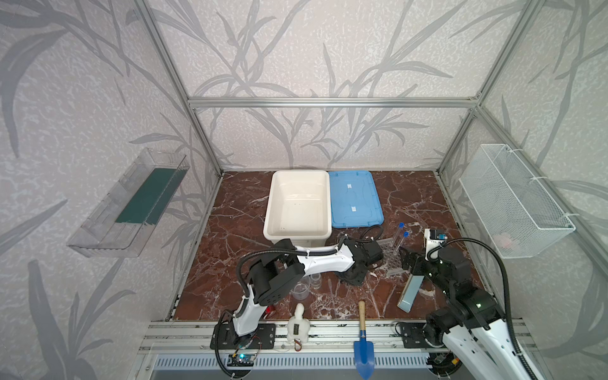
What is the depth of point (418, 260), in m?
0.668
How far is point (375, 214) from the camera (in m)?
1.061
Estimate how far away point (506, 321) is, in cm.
49.9
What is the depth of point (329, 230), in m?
0.814
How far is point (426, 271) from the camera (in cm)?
66.0
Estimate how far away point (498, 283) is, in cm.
89.8
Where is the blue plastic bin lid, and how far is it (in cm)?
(360, 206), 108.0 cm
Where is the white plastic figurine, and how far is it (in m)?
(298, 327), 0.737 m
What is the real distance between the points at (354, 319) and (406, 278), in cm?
25.0
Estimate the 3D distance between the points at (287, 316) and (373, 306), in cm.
29.9
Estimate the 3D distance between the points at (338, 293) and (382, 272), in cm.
18.6
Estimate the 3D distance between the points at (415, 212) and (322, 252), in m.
0.673
